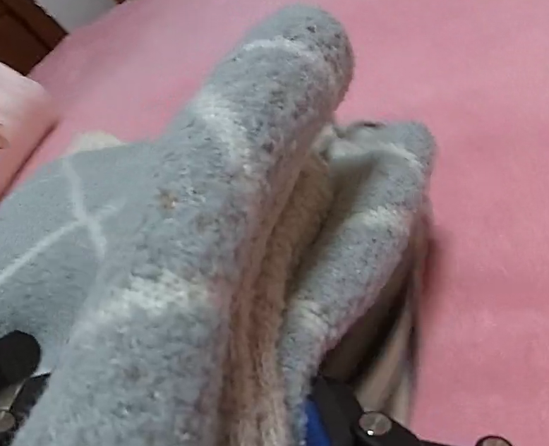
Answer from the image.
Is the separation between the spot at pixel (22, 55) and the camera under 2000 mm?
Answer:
Yes.
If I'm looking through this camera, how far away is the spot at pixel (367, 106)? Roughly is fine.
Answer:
311 mm.
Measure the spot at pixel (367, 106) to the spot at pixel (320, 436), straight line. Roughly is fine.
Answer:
272 mm.
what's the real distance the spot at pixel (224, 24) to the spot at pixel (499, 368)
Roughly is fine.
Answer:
628 mm.
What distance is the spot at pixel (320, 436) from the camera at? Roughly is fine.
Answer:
79 mm.
